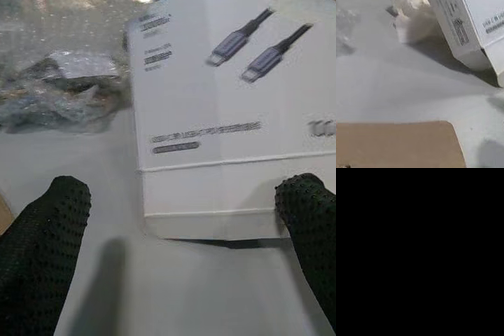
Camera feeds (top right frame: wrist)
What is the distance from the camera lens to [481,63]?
204 millimetres

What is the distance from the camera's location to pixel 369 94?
0.574 feet

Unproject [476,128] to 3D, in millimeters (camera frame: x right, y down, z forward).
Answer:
(31, 25, 166)

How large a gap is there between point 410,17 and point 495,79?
9.2 cm

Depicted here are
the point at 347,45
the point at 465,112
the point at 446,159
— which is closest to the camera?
the point at 446,159

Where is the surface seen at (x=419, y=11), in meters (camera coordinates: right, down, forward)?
(-0.001, -0.061, 0.249)

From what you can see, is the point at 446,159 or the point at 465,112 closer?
the point at 446,159

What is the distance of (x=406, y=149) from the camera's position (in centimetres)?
13.6

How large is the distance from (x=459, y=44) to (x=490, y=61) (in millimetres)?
23

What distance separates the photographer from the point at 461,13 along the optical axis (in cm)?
19.1

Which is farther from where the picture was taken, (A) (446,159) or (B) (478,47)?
(B) (478,47)

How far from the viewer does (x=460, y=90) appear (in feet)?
0.630

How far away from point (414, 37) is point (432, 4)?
46 millimetres

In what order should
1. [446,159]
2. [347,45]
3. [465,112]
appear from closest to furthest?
[446,159], [465,112], [347,45]

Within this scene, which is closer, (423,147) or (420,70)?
(423,147)

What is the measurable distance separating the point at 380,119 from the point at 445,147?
1.60 inches

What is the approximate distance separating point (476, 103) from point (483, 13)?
0.059 metres

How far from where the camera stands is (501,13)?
20.4cm

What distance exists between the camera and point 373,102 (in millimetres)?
169

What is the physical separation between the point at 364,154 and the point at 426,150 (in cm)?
2.9

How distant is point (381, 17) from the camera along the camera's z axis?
10.34 inches

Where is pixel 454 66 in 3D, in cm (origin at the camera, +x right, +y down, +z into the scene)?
(2.5, -1.3, 21.4)

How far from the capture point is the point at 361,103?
6.58 inches
